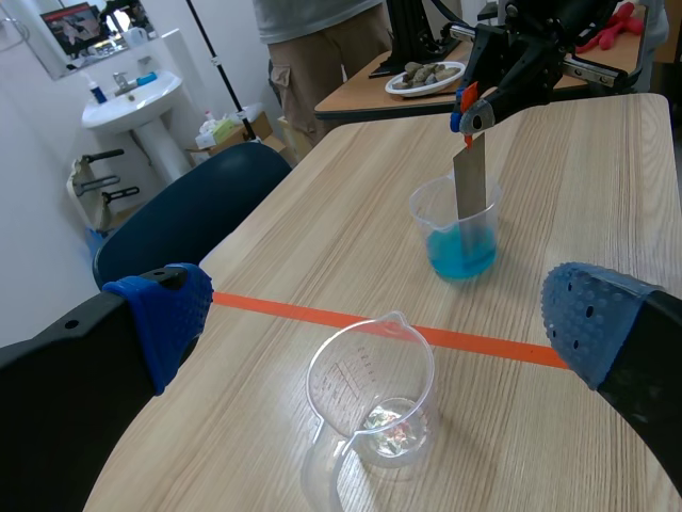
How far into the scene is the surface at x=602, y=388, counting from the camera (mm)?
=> Roughly 88 mm from the viewpoint.
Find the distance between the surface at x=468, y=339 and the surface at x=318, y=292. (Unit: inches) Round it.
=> I get 8 in.
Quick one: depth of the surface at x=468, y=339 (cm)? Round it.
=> The depth is 40 cm.
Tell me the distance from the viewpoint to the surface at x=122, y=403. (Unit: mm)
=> Depth: 83 mm.
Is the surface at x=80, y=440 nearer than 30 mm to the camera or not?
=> no
